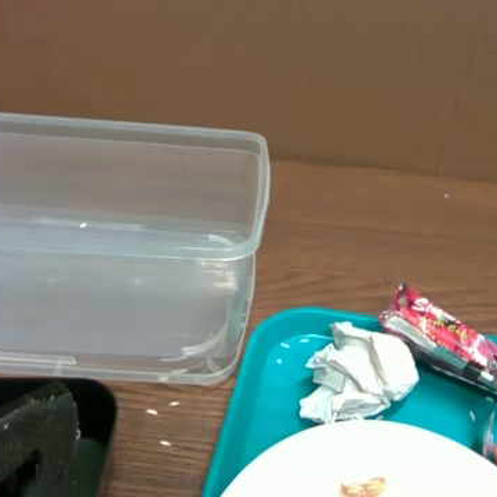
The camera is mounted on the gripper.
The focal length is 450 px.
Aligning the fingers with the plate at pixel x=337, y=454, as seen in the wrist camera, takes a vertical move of 0.137 meters down.
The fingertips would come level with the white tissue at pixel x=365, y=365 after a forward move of 0.147 meters.
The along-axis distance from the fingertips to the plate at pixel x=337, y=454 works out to 0.100 meters.
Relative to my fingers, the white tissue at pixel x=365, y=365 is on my right.
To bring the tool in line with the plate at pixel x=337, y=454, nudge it right.
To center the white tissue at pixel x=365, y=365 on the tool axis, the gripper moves 0.046 meters right and 0.114 meters down.
